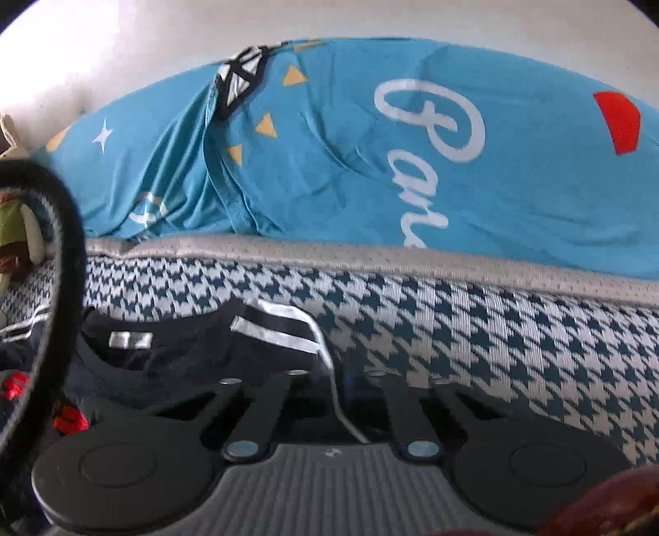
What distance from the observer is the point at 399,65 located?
6.97 inches

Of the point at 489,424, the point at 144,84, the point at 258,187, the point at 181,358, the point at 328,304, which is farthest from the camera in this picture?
the point at 144,84

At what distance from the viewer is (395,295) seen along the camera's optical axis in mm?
203

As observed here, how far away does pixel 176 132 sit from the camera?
0.755ft

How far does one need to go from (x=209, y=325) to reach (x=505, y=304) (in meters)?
0.197

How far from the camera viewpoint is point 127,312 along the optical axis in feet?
0.723

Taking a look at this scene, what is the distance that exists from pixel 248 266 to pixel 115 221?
0.214 metres

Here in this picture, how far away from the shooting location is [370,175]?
0.711ft

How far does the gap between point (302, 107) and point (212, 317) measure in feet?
0.545

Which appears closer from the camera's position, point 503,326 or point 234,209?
point 503,326

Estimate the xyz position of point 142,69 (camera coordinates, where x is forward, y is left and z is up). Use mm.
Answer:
(269, 248, 284)

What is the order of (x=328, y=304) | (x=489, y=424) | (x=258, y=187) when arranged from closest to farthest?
(x=489, y=424)
(x=328, y=304)
(x=258, y=187)

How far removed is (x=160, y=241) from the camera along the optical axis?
11.03 inches

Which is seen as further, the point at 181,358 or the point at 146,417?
the point at 181,358

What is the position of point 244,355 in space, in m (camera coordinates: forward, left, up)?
(0.157, 0.047, -0.037)

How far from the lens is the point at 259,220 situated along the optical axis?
0.255 meters

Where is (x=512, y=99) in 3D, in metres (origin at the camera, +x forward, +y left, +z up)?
(0.163, -0.131, 0.135)

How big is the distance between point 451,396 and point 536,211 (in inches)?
7.46

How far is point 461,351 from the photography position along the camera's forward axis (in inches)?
6.53

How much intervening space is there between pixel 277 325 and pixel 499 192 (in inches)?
7.10

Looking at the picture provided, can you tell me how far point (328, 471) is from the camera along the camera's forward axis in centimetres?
5.0

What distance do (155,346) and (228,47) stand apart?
307 millimetres

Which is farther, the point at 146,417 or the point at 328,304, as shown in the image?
the point at 328,304
